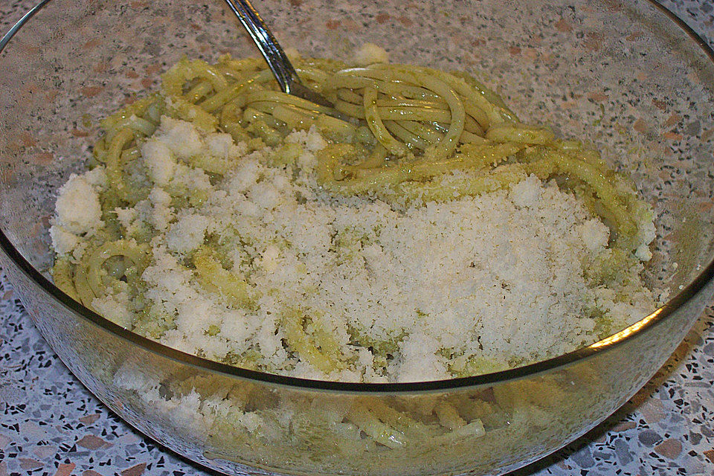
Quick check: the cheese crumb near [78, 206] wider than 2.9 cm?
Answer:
no
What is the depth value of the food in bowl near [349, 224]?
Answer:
That's 34.7 cm.
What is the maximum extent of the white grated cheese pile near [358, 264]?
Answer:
18.9 cm.
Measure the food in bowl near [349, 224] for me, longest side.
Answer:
Estimated 19.2 cm.
